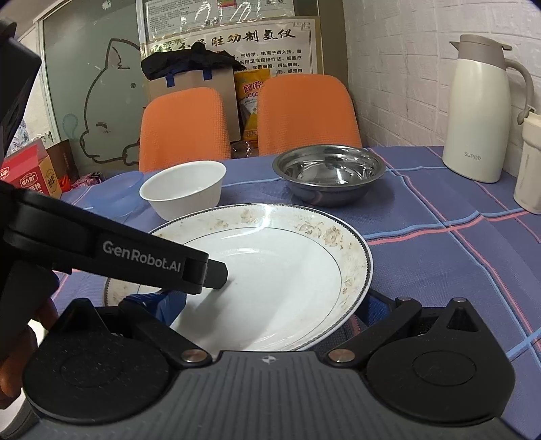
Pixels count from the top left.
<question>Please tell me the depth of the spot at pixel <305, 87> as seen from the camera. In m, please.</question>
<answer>0.795 metres</answer>
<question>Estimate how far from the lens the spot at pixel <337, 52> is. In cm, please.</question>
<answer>105.1 centimetres</answer>
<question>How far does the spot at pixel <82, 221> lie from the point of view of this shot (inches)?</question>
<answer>2.8 inches</answer>
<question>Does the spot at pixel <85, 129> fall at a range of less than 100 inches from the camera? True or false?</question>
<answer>true</answer>
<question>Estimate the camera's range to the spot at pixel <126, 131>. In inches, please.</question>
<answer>49.5 inches</answer>
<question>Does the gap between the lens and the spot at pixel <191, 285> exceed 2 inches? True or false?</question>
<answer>true</answer>
